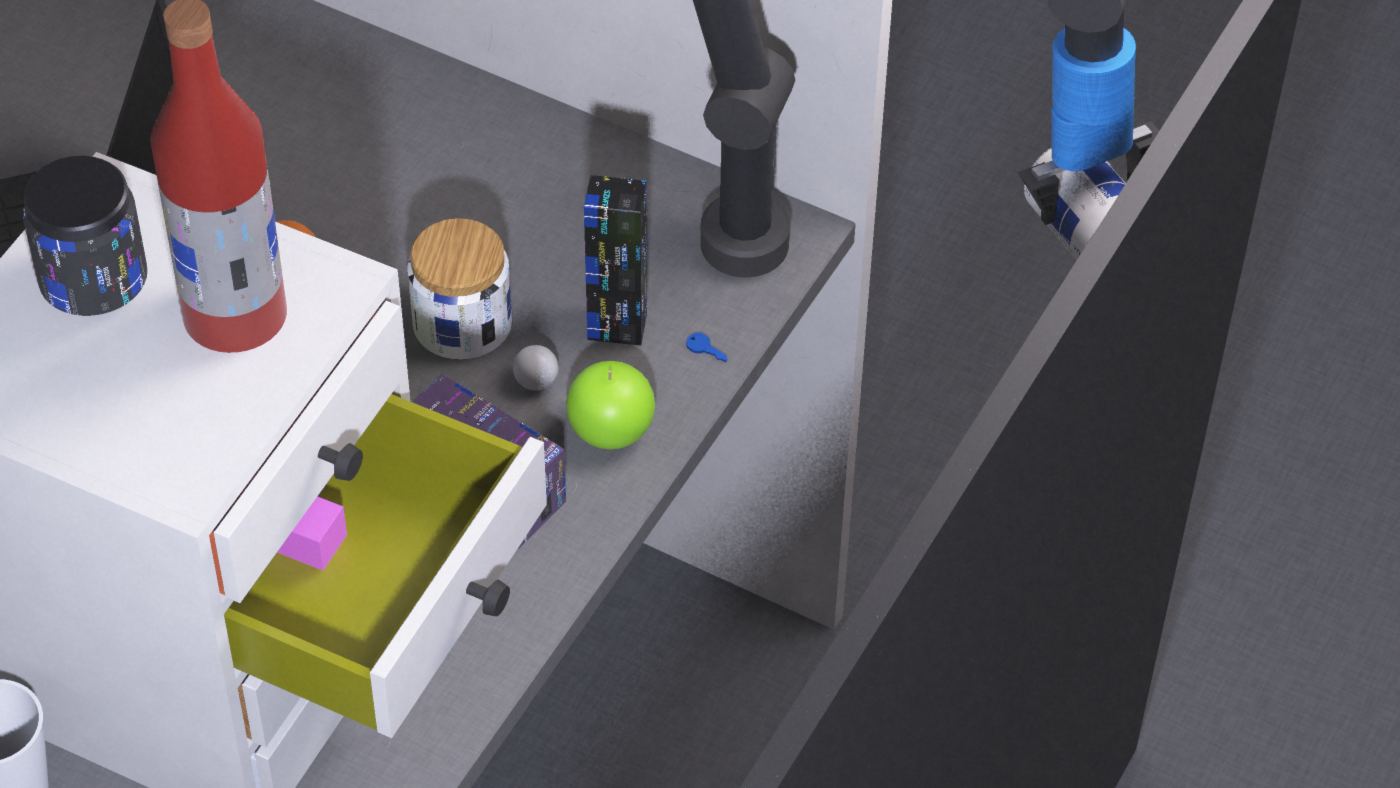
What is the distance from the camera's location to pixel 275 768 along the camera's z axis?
94.67 inches

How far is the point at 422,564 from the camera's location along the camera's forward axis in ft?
7.75

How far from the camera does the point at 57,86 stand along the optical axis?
2.96 m

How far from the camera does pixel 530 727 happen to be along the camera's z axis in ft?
10.77

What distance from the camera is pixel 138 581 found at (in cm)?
222.9

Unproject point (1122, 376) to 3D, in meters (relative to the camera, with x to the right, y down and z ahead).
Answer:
(0.323, -0.013, 2.378)

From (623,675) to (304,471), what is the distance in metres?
1.13

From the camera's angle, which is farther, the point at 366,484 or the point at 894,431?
the point at 894,431

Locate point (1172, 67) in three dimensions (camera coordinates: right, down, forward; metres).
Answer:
(0.595, -0.411, 3.914)

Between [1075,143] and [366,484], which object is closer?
[366,484]

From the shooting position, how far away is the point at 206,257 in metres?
2.17

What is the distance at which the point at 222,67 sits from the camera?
2984 millimetres

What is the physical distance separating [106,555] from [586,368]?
0.57m

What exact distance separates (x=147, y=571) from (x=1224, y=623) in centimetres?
151.6

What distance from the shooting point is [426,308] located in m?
2.71

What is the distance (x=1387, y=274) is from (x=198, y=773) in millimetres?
1816

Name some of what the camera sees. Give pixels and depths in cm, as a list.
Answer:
- key (703, 346): 276.5 cm

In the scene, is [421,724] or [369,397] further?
[421,724]
